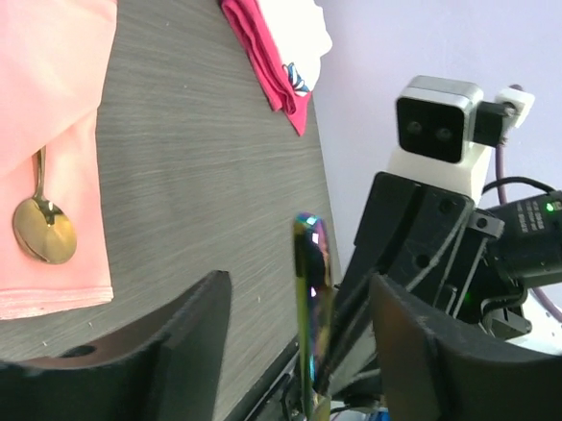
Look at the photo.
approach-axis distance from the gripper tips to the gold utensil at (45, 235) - 6.9 centimeters.
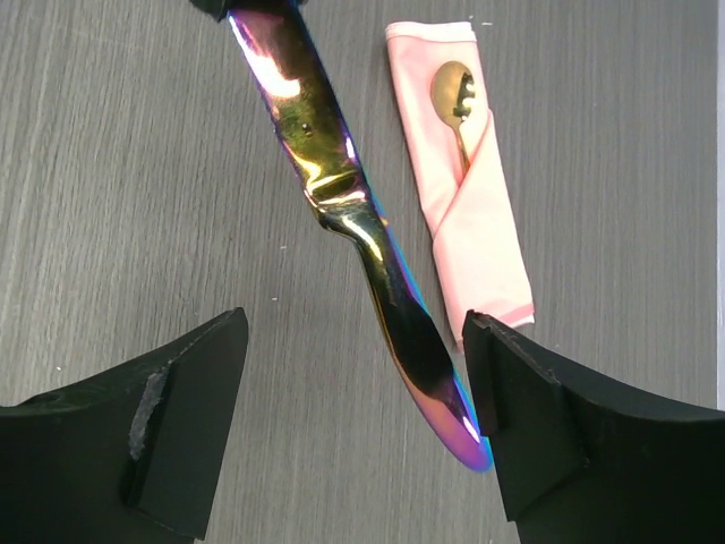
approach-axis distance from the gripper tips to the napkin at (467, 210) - 17.2 centimeters.
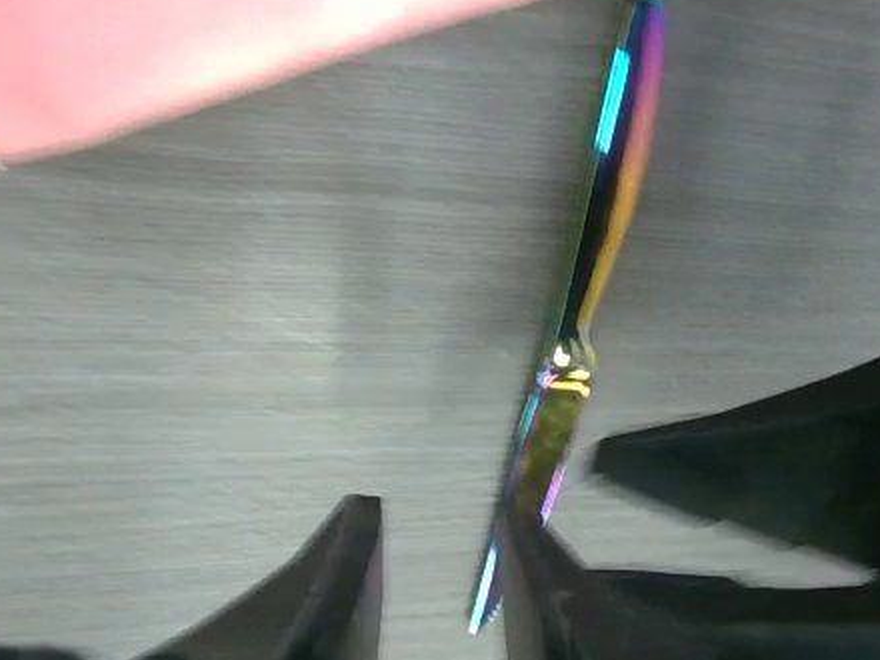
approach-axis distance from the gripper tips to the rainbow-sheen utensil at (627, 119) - 12.5 centimeters.
